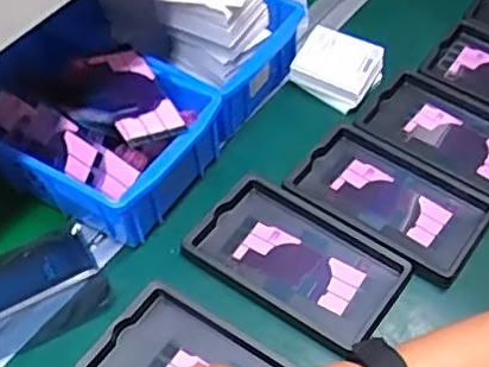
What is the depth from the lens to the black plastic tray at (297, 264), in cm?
52.5
